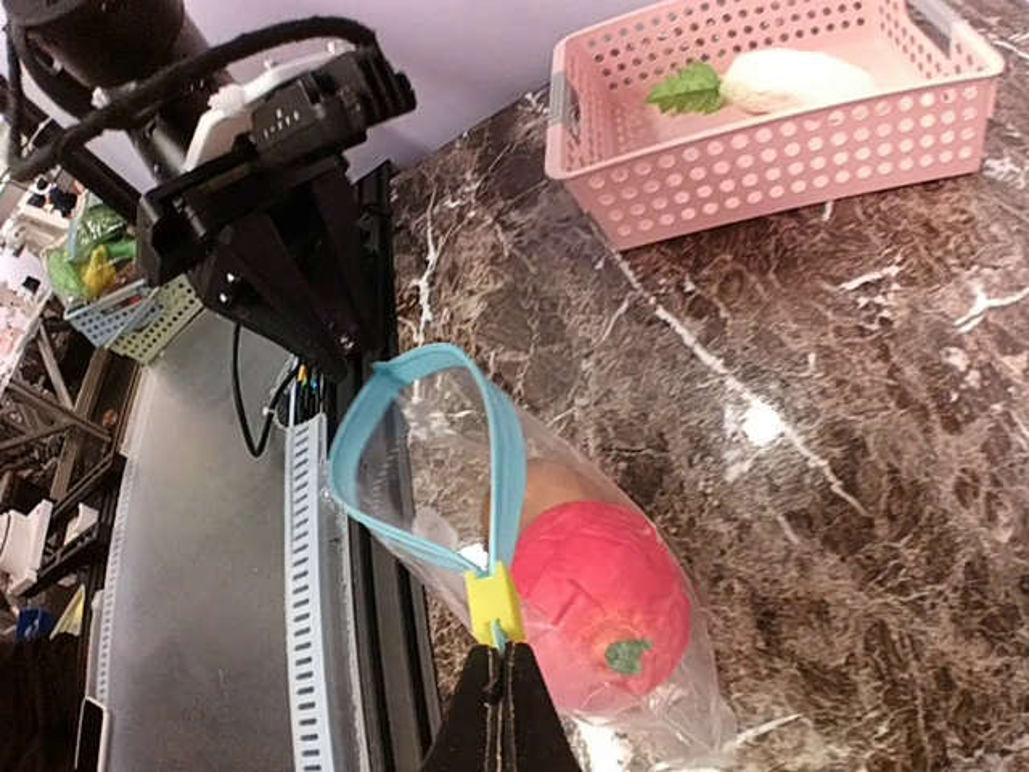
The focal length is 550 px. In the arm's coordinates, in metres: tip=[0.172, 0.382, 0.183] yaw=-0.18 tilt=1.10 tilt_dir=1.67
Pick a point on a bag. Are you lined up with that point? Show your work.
Bag: pixel (602, 574)
Going straight down, the gripper lands at: (605, 677)
Error right in the image ≈ 0.002 m
Error up in the image ≈ 0.029 m
Image right, in the arm's axes = (cos(yaw), sin(yaw)) = (cos(-0.18), sin(-0.18)) = (0.984, -0.179)
Image up, in the arm's axes = (-sin(yaw), cos(yaw)) = (0.179, 0.984)
Move = error right × image right + error up × image up = 0.002 × (0.984, -0.179) + 0.029 × (0.179, 0.984) = (0.007, 0.028) m
New position = tip + move = (0.172, 0.382) + (0.007, 0.028) = (0.179, 0.410) m
Length of the move = √(0.007² + 0.028²) = 0.029 m
Lined up (within 0.02 m)? 0.029 ≥ 0.02, so no
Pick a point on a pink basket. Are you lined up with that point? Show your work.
Pink basket: pixel (655, 176)
Going straight down, the gripper lands at: (605, 677)
Error right in the image ≈ 0.042 m
Error up in the image ≈ 0.262 m
Image right, in the arm's axes = (cos(yaw), sin(yaw)) = (cos(-0.18), sin(-0.18)) = (0.984, -0.179)
Image up, in the arm's axes = (-sin(yaw), cos(yaw)) = (0.179, 0.984)
Move = error right × image right + error up × image up = 0.042 × (0.984, -0.179) + 0.262 × (0.179, 0.984) = (0.088, 0.250) m
New position = tip + move = (0.172, 0.382) + (0.088, 0.250) = (0.260, 0.632) m
Length of the move = √(0.088² + 0.250²) = 0.265 m
Lined up (within 0.02 m)? 0.265 ≥ 0.02, so no
